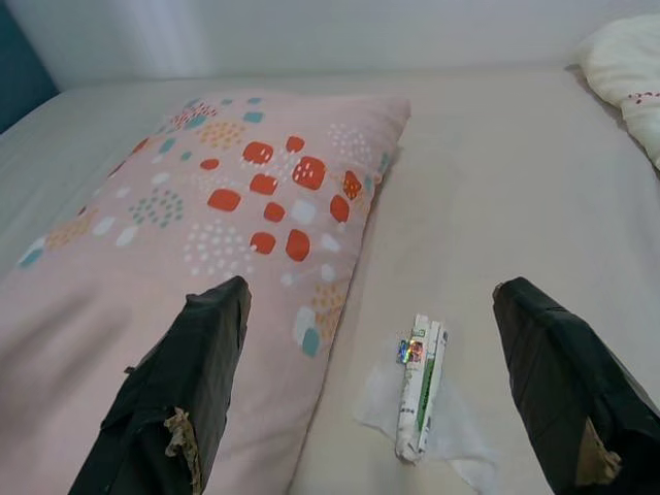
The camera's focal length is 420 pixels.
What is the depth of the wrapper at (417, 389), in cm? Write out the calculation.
Real size ≈ 3.1 cm
Endpoints: (403, 387), (438, 392)
Size in the image = √((438 − 403)² + (392 − 387)²) = 35 px
Depth = focal length × real size / size in the image = 420 × 3.1 / 35 = 37.2 cm
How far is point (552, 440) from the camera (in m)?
0.079
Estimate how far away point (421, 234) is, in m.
0.547
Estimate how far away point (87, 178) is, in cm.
74.6
